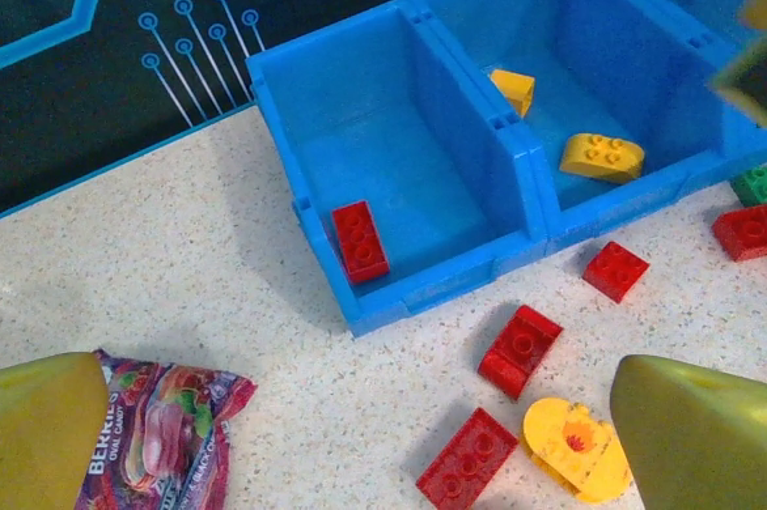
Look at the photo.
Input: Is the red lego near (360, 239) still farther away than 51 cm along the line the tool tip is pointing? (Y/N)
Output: N.
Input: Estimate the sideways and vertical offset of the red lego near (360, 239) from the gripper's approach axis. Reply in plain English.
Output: Move the gripper 0.4 cm to the right and 15.2 cm down.
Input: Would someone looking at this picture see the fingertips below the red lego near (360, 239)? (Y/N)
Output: Y.
